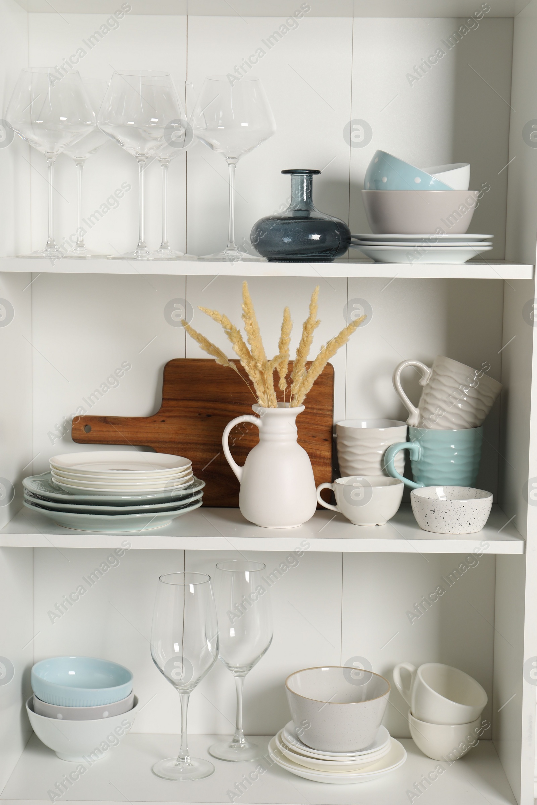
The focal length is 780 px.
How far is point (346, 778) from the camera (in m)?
1.191
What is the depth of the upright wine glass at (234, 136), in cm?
112.7
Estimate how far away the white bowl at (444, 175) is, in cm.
113.8
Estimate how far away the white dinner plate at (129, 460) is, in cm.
128.1
